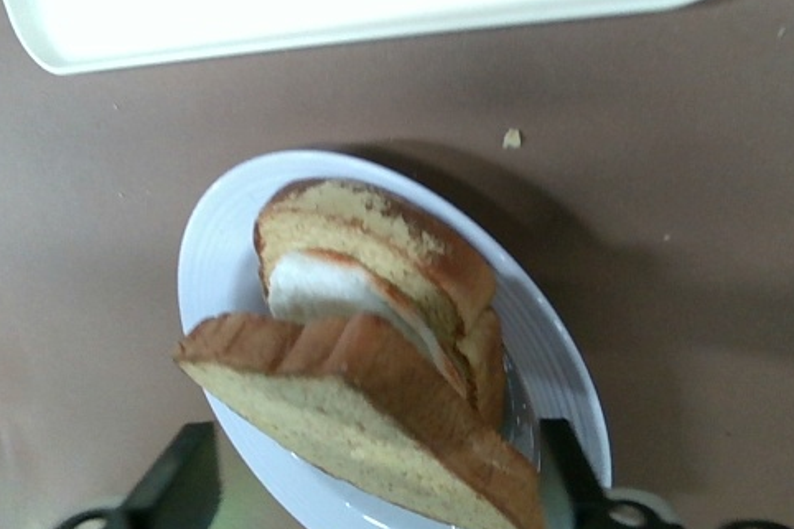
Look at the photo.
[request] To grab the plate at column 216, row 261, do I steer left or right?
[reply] Left.
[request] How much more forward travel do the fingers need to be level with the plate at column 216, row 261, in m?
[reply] 0.136 m.
